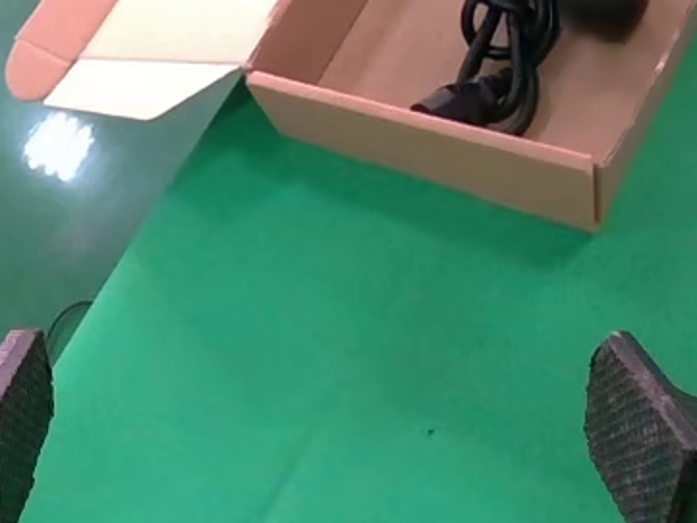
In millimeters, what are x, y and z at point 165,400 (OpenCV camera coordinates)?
(-92, 69, 409)

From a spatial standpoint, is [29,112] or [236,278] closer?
[236,278]

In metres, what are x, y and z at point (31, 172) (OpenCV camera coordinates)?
(-0.199, -0.056, 0.516)

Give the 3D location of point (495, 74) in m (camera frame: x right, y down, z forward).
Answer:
(0.069, -0.090, 0.421)

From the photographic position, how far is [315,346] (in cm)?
40.0

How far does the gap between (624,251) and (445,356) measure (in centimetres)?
9.0

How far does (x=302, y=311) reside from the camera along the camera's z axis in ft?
1.343

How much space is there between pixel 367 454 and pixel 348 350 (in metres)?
0.051

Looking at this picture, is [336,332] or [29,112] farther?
[29,112]

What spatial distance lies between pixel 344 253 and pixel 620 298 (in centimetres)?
12.8

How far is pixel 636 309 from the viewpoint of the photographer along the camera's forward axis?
0.367 meters

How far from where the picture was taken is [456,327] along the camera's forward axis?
38.5 cm

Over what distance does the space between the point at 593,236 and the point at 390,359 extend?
10.5 cm

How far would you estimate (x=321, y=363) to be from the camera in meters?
0.395

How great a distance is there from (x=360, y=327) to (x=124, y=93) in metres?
0.202

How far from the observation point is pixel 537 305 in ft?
1.245

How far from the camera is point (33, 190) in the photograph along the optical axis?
50.9 cm

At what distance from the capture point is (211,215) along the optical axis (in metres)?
0.447

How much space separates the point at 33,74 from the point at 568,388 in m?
0.383

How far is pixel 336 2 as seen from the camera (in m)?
0.460
